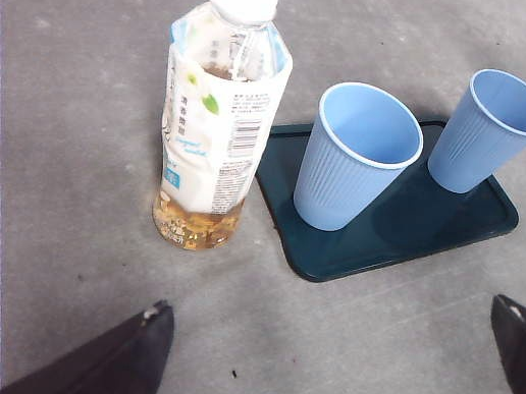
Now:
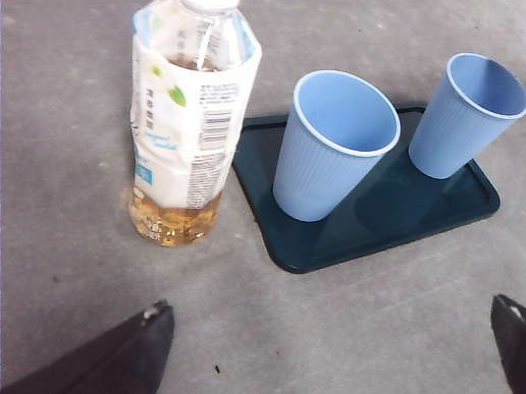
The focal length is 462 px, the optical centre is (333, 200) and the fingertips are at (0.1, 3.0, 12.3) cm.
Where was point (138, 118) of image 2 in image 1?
[171, 124]
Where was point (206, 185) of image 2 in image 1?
[231, 191]
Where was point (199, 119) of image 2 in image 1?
[230, 127]
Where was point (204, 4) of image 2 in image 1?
[241, 16]
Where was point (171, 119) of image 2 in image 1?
[203, 126]
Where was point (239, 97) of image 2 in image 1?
[269, 107]
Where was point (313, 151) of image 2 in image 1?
[336, 161]
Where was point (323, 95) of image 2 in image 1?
[348, 106]
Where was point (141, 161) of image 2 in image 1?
[170, 165]
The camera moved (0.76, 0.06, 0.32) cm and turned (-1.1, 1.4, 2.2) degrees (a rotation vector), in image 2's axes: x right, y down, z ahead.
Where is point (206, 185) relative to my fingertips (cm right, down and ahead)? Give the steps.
Same point in image 1: (231, 191)
Lens distortion: small
Corrected for the turn = (231, 191) rotated by (1.1, -1.4, -2.2) degrees = (219, 186)
Parallax in x = 219 - 206 = 13 px
Pixels from centre = 219 - 333 = -114 px
Depth = (focal length * move right - pixels from centre * move ahead) / parallax = (462 * 0.76 - (-114) * 0.32) / 13 = (351.12 - (-36.48)) / 13 = 387.6 / 13 = 29.8 cm
Right of the camera = (x - centre x) * depth / focal length = (206 - 333) * 29.8 / 462 = -8.2 cm
Down from the camera = (y - centre y) * depth / focal length = (185 - 200) * 29.8 / 462 = -1.0 cm
Offset = (right, down, depth) - fingertips = (-8.2, -1.0, 29.8) - (0.1, 3.0, 12.3) = (-8.3, -4.0, 17.5) cm
Between the fingers? no
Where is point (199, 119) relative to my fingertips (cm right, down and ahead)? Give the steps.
Same point in image 1: (230, 127)
Lens distortion: small
Corrected for the turn = (230, 127) rotated by (1.1, -1.4, -2.2) degrees = (215, 122)
Parallax in x = 215 - 199 = 16 px
Pixels from centre = 215 - 333 = -118 px
Depth = (focal length * move right - pixels from centre * move ahead) / parallax = (462 * 0.76 - (-118) * 0.32) / 16 = (351.12 - (-37.76)) / 16 = 388.88 / 16 = 24.3 cm
Right of the camera = (x - centre x) * depth / focal length = (199 - 333) * 24.3 / 462 = -7.0 cm
Down from the camera = (y - centre y) * depth / focal length = (119 - 200) * 24.3 / 462 = -4.3 cm
Offset = (right, down, depth) - fingertips = (-7.0, -4.3, 24.3) - (0.1, 3.0, 12.3) = (-7.1, -7.3, 12.0) cm
Between the fingers? no
